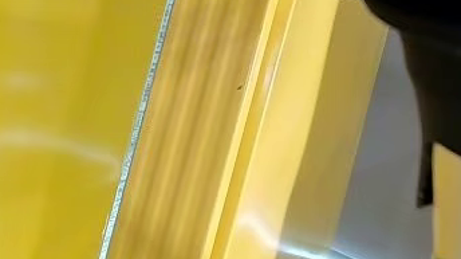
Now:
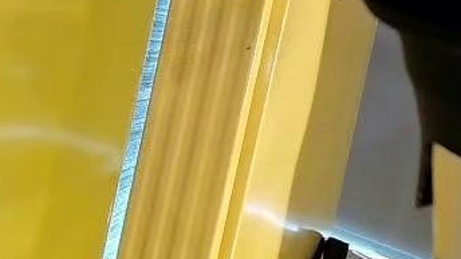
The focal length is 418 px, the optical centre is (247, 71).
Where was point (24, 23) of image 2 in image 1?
[34, 25]
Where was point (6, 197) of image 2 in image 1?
[3, 202]
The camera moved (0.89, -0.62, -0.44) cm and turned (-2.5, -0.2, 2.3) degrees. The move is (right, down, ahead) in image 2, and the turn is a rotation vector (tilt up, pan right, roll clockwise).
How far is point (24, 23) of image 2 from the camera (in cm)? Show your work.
Same point in image 1: (34, 25)
Lens distortion: small
Without the rotation = (34, 25) rotated by (2.5, 0.2, -2.3) degrees = (33, 15)
Parallax in x = 33 - 24 = 9 px, too small to triangulate
Depth by eye ~ 35.8 cm
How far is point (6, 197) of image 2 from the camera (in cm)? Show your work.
Same point in image 1: (3, 202)
Lens distortion: small
Without the rotation = (3, 202) rotated by (2.5, 0.2, -2.3) degrees = (13, 191)
Parallax in x = 13 - 6 = 7 px, too small to triangulate
Depth by eye ~ 37.6 cm
